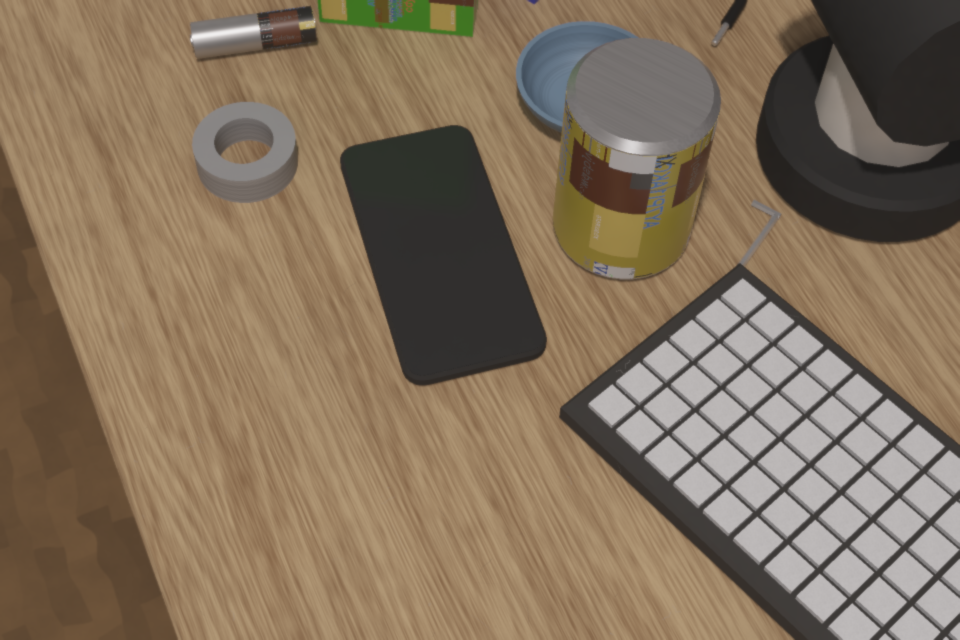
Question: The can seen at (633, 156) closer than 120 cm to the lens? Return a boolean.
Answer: True

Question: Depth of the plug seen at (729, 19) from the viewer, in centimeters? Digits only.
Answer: 87.3

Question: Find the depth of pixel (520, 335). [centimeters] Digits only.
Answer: 74.9

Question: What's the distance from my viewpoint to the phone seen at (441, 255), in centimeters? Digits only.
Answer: 77.5

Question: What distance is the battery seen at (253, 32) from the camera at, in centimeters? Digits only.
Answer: 84.5

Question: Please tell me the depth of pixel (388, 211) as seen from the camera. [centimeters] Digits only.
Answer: 79.0

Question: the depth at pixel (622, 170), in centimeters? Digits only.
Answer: 70.1

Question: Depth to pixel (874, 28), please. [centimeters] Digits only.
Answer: 69.3

